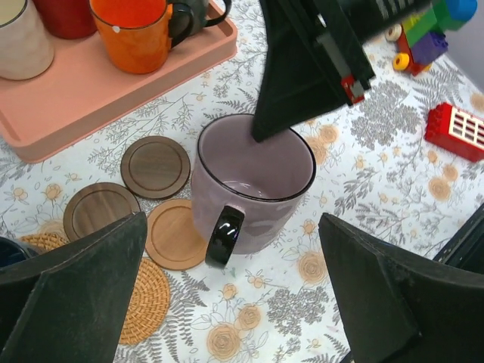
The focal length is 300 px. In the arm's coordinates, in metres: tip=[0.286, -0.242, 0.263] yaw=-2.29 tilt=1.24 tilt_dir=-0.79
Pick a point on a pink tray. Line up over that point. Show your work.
Pink tray: pixel (49, 111)
Where the gripper would land: (222, 233)
Offset right in the image ≈ -0.201 m
Offset up in the image ≈ 0.182 m
Image right, in the arm's axes = (cos(yaw), sin(yaw)) = (cos(-2.29), sin(-2.29)) = (-0.659, -0.752)
Image up, in the arm's axes = (-sin(yaw), cos(yaw)) = (0.752, -0.659)
Move = offset right · image right + offset up · image up = -0.201 · (-0.659, -0.752) + 0.182 · (0.752, -0.659) = (0.269, 0.031) m
Target = tip + move = (0.286, -0.242) + (0.269, 0.031) = (0.555, -0.211) m
Distance to move = √(0.269² + 0.031²) = 0.271 m
Already lined up (within 0.02 m)? 0.271 ≥ 0.02, so no
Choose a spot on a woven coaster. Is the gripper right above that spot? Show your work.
Woven coaster: pixel (148, 306)
Where the gripper would land: (222, 233)
Offset right in the image ≈ -0.055 m
Offset up in the image ≈ -0.051 m
Image right, in the arm's axes = (cos(yaw), sin(yaw)) = (cos(-2.29), sin(-2.29)) = (-0.659, -0.752)
Image up, in the arm's axes = (-sin(yaw), cos(yaw)) = (0.752, -0.659)
Move = offset right · image right + offset up · image up = -0.055 · (-0.659, -0.752) + (-0.051) · (0.752, -0.659) = (-0.002, 0.075) m
Target = tip + move = (0.286, -0.242) + (-0.002, 0.075) = (0.284, -0.167) m
Distance to move = √((-0.002)² + 0.075²) = 0.075 m
Lined up (within 0.02 m)? 0.075 ≥ 0.02, so no
